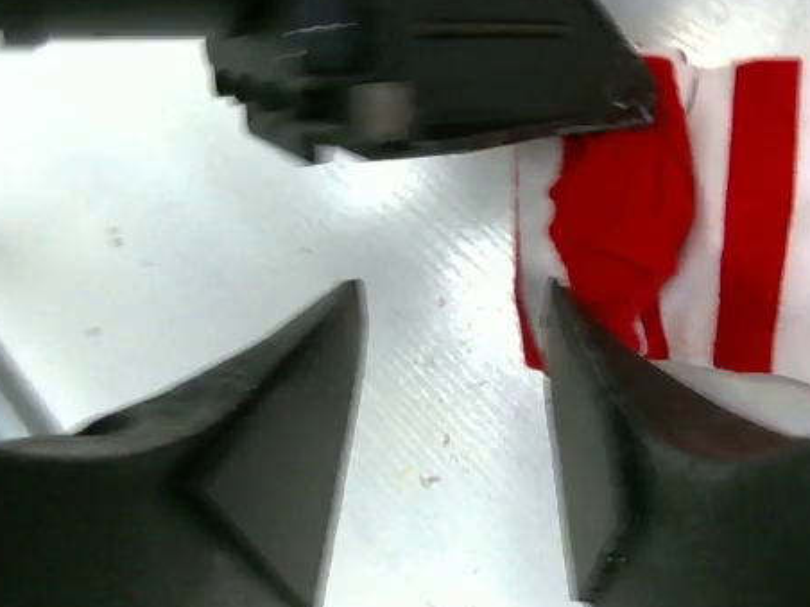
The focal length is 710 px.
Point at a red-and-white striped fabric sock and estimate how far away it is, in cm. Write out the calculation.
Position in the image: (803, 226)
Edge pixels: (762, 61), (762, 373)
Apparent size = 373 − 61 = 312 px
Real size ≈ 7.8 cm
Distance from the camera = focal length × real size / apparent size = 710 × 7.8 / 312 = 17.8 cm
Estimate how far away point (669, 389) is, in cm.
9.0
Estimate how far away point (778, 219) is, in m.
0.17
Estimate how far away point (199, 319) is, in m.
0.27
